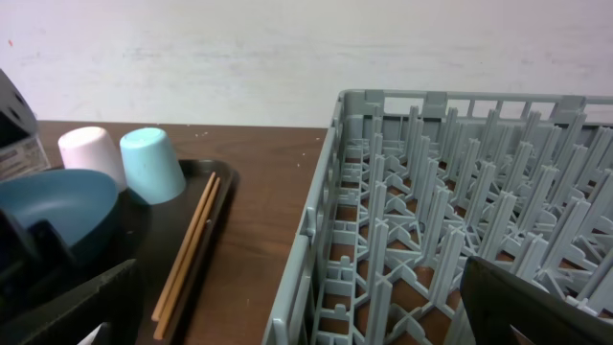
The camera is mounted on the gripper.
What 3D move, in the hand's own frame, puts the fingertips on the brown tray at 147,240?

17.9 cm left, then 14.7 cm down, then 21.5 cm forward.

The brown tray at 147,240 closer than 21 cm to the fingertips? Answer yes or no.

No.

